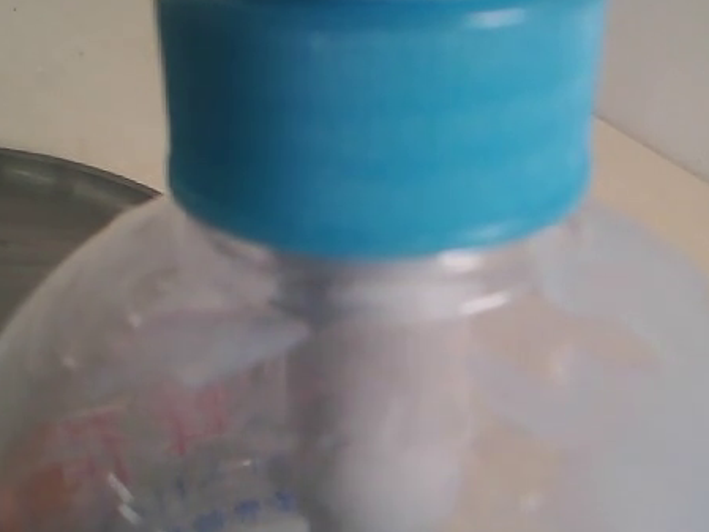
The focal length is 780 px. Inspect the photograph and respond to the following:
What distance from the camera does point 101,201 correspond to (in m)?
0.316

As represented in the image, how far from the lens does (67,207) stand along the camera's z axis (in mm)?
313

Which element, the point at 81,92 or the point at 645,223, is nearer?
the point at 81,92

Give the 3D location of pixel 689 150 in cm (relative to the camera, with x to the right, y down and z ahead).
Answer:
(19.7, -6.8, 45.8)

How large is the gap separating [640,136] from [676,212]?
0.205ft

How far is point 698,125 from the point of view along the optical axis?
44.7 cm

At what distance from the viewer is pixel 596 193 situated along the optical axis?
1.388 feet

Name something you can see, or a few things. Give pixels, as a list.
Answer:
- blue collar [379,86]

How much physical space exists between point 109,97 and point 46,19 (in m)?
0.067

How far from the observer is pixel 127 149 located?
354mm

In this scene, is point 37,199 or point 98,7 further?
point 98,7

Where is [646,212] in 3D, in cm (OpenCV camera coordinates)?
(15.9, -2.9, 42.4)

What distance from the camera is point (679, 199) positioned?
44.0 cm

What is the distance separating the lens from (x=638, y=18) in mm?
438

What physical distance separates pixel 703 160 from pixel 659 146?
26 mm

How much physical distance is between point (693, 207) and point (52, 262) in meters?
0.337

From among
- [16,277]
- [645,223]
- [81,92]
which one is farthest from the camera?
[645,223]

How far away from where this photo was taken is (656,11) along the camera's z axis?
0.431 meters
